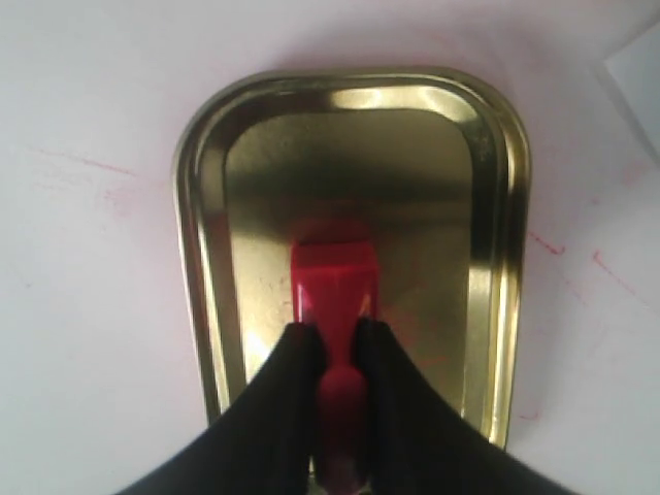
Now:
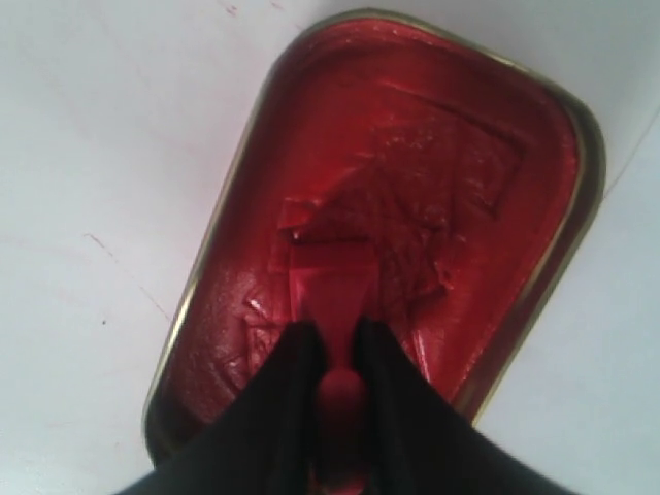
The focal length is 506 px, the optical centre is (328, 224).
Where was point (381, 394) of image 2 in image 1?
on the gripper
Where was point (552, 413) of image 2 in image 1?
out of view
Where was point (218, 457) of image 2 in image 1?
on the gripper
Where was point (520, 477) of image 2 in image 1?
on the gripper
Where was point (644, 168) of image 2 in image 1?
out of view
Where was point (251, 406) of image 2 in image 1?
on the gripper
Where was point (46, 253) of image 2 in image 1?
out of view
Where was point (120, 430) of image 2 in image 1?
out of view
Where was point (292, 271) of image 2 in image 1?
moved
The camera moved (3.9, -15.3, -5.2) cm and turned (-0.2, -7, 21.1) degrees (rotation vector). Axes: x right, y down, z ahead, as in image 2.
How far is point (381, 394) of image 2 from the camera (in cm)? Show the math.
Match in image 1: it moves with the camera, so can't triangulate
Estimated depth ≈ 8.5 cm
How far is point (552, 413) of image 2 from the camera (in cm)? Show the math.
Match in image 1: out of view, so can't triangulate
Estimated depth ≈ 16.5 cm
